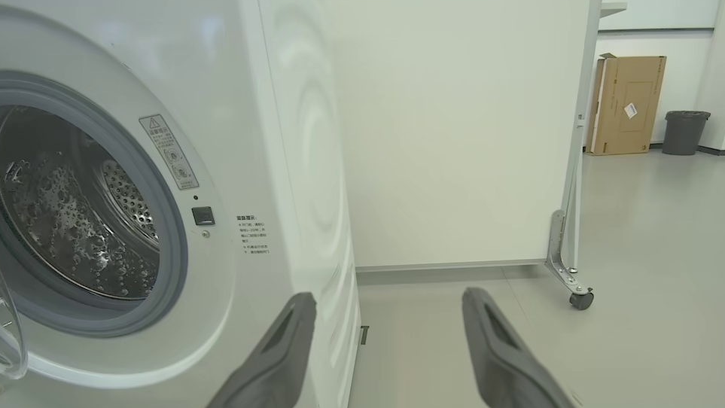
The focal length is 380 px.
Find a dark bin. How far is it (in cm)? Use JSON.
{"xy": [684, 132], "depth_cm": 258.9}
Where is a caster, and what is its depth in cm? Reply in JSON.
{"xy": [580, 298], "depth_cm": 97.5}
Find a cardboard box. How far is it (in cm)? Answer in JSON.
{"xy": [625, 102], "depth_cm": 248.7}
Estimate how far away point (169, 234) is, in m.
0.425
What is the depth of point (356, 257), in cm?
112.0
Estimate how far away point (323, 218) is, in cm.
57.4
